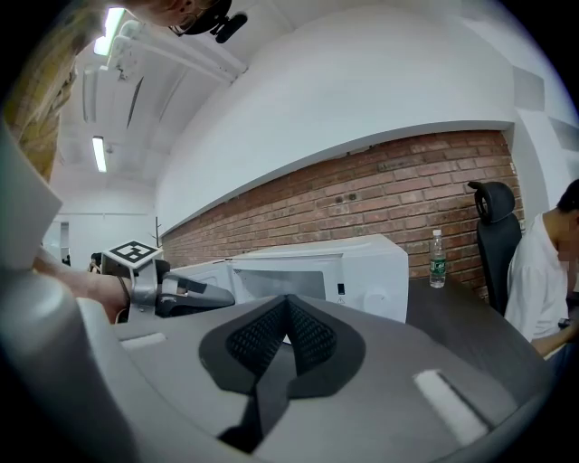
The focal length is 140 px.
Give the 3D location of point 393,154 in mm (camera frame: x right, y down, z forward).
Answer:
(517, -374, 535)

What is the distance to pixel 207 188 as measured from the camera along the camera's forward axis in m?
1.13

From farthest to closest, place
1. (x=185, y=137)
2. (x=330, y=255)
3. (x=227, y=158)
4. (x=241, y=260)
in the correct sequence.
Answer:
(x=185, y=137)
(x=227, y=158)
(x=241, y=260)
(x=330, y=255)

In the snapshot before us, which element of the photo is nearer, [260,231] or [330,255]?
[330,255]

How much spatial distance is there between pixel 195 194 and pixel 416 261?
186.4 centimetres

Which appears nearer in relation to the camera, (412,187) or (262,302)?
(262,302)

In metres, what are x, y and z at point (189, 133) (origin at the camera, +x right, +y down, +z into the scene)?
(-1.489, -1.417, 1.501)

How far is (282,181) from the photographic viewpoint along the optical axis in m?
0.87

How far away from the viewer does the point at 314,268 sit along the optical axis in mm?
257

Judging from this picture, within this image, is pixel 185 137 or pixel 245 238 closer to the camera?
pixel 245 238

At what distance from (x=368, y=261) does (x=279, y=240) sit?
0.74 meters

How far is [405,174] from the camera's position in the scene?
0.52m

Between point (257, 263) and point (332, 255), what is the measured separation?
0.19 m

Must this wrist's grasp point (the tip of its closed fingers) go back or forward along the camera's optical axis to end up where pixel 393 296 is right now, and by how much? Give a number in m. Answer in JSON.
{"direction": "forward", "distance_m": 0.051}

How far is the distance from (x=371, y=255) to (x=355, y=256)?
25 mm

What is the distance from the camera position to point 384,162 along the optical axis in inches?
22.27

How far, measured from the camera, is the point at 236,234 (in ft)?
3.71

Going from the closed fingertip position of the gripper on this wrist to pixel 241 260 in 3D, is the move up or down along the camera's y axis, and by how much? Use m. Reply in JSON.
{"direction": "down", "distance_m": 0.036}

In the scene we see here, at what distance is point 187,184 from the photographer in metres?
1.41

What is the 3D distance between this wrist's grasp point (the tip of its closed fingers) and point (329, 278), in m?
0.17

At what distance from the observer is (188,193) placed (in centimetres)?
139.2

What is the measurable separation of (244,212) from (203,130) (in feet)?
4.04

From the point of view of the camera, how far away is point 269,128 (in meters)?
0.75

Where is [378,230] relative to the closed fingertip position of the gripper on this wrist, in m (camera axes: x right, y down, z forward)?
(0.439, -0.048, 0.495)

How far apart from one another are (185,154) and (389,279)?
2.42 meters

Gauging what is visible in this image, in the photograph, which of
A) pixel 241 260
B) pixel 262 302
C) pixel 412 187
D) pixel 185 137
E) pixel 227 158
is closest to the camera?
pixel 262 302

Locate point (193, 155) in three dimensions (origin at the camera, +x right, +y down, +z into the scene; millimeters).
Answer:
(-1190, -908, 1349)
